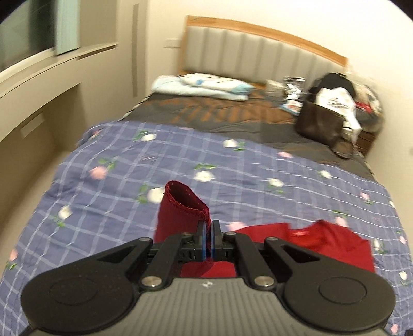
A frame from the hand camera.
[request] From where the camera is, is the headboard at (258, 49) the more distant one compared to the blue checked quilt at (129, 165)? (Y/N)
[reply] Y
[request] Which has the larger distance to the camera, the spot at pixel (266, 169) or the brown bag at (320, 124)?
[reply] The brown bag at (320, 124)
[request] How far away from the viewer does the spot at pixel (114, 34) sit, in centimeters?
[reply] About 109.8 cm
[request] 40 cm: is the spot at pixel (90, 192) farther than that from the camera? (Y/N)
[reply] Y
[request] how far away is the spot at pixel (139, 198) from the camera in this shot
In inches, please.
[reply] About 21.0 in
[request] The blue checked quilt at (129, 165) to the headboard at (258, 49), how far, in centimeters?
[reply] About 146.2 cm
